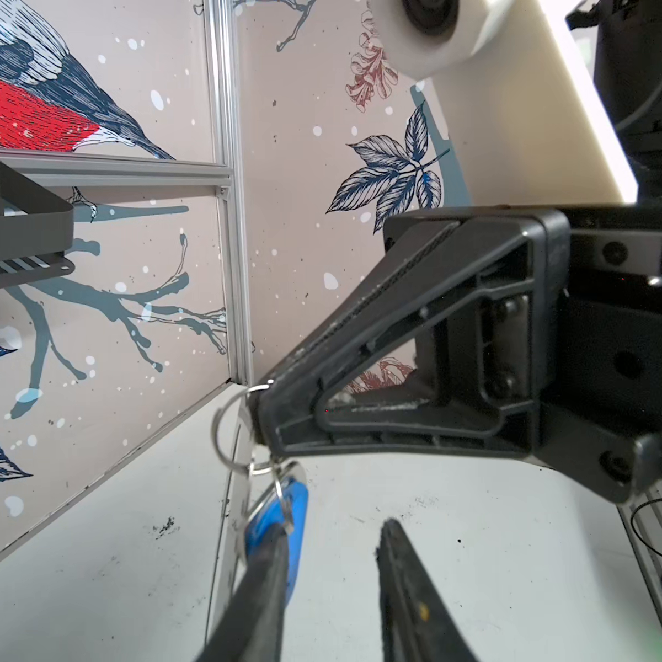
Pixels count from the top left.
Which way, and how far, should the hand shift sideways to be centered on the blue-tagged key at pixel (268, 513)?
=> Left by 0.6 in.
